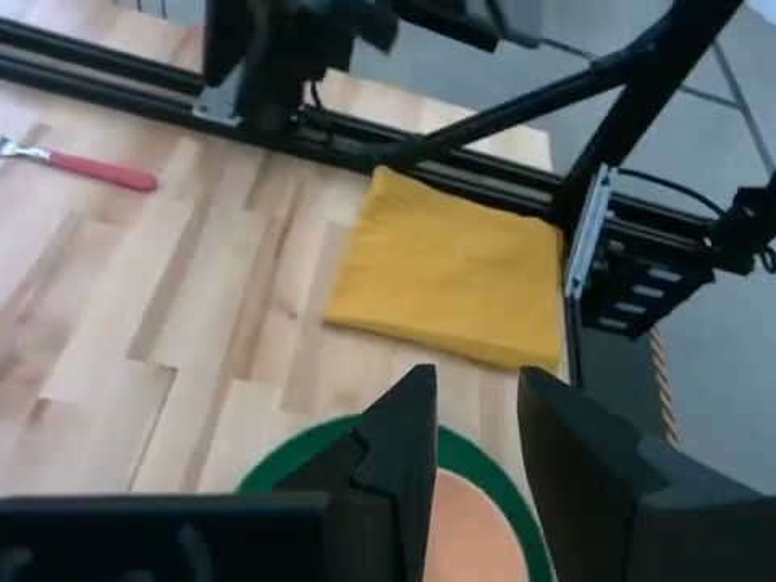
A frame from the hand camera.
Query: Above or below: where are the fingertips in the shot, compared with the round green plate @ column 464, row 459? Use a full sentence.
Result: In the shot, the fingertips are above the round green plate @ column 464, row 459.
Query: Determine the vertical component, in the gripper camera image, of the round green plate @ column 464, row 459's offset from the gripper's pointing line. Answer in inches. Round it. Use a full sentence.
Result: The up/down offset of the round green plate from the tool axis, in the end effector's frame, is 9 inches down.
